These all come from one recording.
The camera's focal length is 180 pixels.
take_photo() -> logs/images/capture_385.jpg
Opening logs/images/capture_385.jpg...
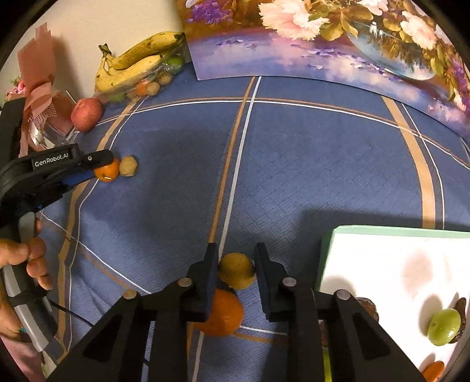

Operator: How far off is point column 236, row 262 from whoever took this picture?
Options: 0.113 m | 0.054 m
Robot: 0.113 m
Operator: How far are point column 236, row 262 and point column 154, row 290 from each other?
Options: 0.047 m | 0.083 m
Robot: 0.083 m
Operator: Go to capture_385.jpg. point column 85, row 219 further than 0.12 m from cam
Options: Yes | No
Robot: Yes
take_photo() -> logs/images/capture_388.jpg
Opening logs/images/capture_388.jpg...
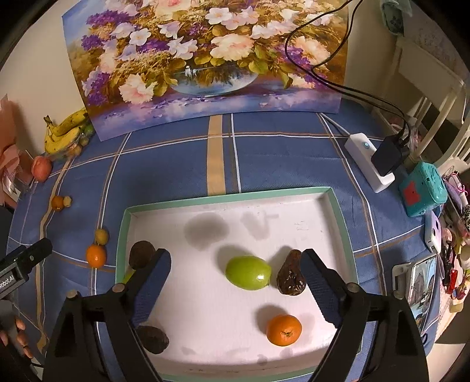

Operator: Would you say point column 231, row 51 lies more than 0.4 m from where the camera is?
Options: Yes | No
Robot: No
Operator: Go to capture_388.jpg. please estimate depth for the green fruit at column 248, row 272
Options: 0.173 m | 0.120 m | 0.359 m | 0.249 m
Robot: 0.173 m
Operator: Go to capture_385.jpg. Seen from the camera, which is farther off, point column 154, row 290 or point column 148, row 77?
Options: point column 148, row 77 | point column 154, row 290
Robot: point column 148, row 77
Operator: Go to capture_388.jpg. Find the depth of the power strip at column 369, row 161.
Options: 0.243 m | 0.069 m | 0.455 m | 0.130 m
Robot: 0.243 m
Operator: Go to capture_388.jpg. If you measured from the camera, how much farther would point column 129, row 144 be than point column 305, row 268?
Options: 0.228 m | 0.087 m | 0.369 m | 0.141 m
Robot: 0.228 m
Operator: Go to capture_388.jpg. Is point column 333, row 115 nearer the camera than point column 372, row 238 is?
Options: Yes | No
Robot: No
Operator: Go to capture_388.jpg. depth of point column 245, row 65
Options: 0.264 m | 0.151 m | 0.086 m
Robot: 0.264 m
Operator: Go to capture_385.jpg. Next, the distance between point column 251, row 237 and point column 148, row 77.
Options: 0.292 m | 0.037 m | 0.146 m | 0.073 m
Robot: 0.292 m
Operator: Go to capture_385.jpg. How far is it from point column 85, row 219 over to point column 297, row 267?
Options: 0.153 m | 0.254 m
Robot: 0.254 m
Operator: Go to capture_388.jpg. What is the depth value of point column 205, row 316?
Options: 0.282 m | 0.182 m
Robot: 0.182 m
